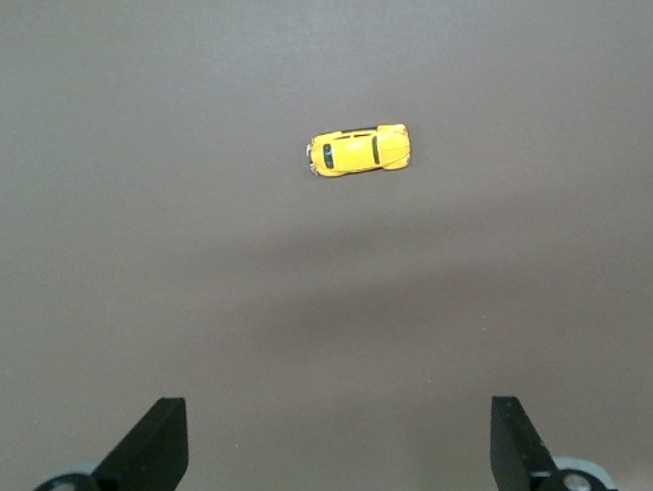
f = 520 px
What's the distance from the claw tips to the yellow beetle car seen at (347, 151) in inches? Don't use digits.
Fifteen inches
